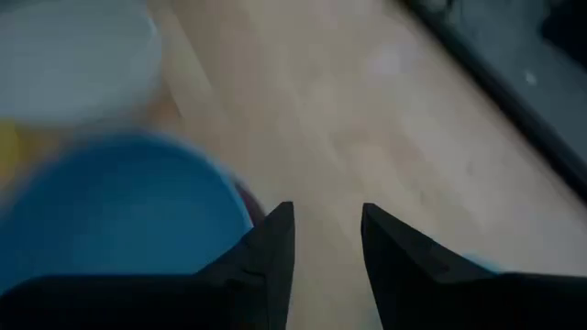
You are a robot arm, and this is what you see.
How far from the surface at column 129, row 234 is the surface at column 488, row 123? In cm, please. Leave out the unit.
39.5

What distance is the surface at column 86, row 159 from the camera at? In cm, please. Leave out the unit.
18.9

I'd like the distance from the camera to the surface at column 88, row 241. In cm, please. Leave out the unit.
18.6

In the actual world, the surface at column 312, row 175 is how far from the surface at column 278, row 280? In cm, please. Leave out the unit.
23.4

